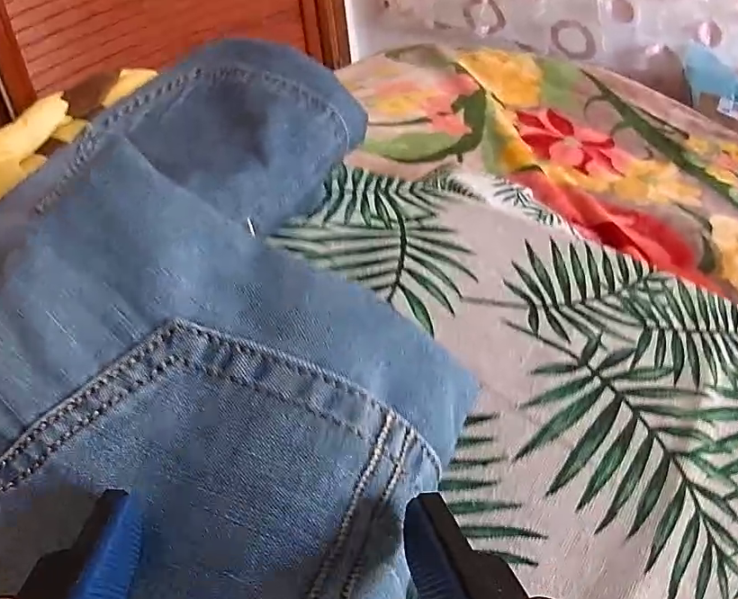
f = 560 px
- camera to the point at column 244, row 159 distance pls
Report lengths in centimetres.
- Its depth is about 26.9 centimetres.
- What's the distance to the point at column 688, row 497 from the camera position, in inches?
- It's about 7.1 inches away.
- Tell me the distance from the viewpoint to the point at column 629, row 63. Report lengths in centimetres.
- Somewhere near 159.8 centimetres.
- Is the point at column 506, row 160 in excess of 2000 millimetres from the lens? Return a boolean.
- False
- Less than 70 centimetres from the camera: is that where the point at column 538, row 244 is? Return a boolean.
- True
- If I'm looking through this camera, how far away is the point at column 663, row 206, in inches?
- I'd say 31.8 inches.
